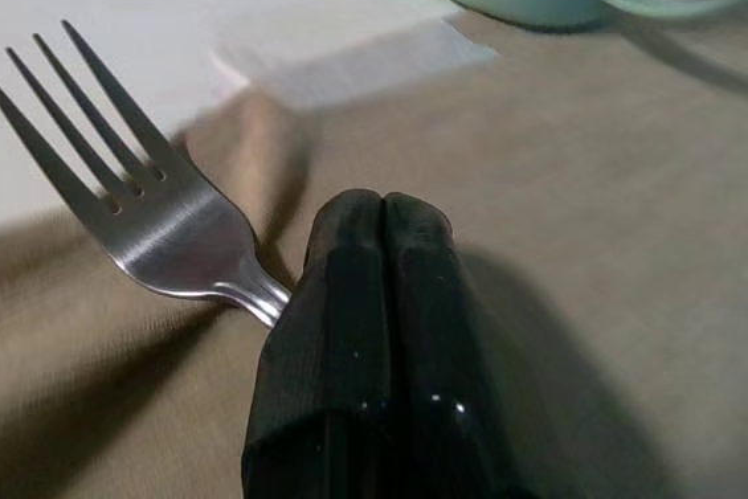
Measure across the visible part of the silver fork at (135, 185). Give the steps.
Physical size ≈ 2.6 cm
Opposite edges: (88, 229), (177, 148)
Size in the image = √((177 − 88)² + (229 − 148)²) = 120 px
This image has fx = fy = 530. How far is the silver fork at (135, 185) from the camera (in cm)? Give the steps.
Distance from the camera = focal length × physical size / size in the image = 530 × 2.6 / 120 = 11.5 cm
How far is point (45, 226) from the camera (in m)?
0.108
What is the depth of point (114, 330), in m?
0.097
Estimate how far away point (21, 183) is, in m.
0.114
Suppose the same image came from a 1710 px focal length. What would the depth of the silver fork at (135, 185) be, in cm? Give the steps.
Distance from the camera = focal length × physical size / size in the image = 1710 × 2.6 / 120 = 37.0 cm
